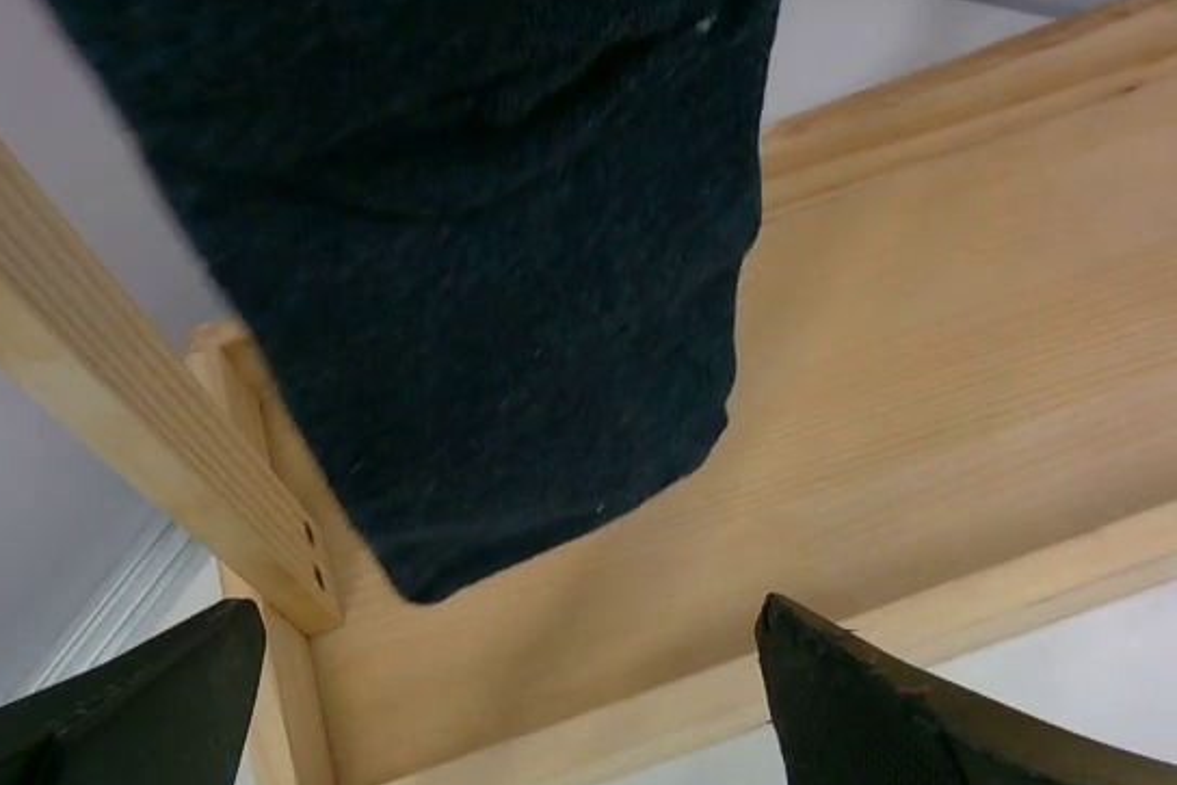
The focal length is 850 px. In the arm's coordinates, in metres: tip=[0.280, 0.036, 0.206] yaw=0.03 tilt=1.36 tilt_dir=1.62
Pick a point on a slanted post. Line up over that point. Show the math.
Slanted post: at (31, 314)
Spot straight below the gripper: (563, 774)
Error right in the picture ≈ -0.095 m
Error up in the picture ≈ 0.063 m
Picture right, in the arm's axes = (cos(yaw), sin(yaw)) = (cos(0.03), sin(0.03)) = (1.000, 0.030)
Picture up, in the arm's axes = (-sin(yaw), cos(yaw)) = (-0.030, 1.000)
Move = error right × picture right + error up × picture up = -0.095 × (1.000, 0.030) + 0.063 × (-0.030, 1.000) = (-0.097, 0.060) m
Goal = tip + move = (0.280, 0.036) + (-0.097, 0.060) = (0.183, 0.096) m
Length of the move = √((-0.097)² + 0.060²) = 0.114 m
Already lined up (within 0.02 m)? 0.114 ≥ 0.02, so no
